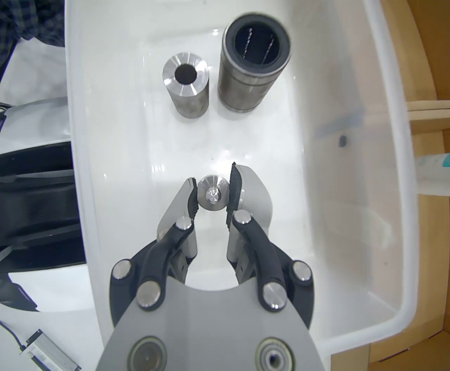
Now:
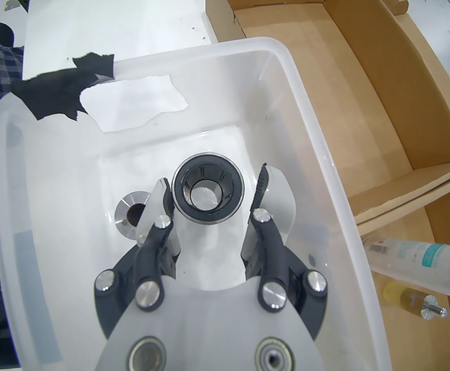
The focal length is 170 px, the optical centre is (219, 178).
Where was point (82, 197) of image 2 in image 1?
[121, 77]
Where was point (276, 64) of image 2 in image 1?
out of view
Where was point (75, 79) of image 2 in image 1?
out of view
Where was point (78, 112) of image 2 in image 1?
out of view
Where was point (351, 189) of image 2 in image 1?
hidden
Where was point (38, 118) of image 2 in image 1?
out of view
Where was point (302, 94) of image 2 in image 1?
out of view
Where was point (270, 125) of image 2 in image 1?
[321, 10]
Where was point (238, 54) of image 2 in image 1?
out of view
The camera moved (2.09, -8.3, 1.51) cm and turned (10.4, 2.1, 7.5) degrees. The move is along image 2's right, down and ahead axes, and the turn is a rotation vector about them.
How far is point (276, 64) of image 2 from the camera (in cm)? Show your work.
In image 1: out of view, so can't triangulate
Depth by eye ≈ 11.4 cm
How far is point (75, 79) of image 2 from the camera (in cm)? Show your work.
In image 1: out of view, so can't triangulate
Depth by eye ≈ 9.8 cm
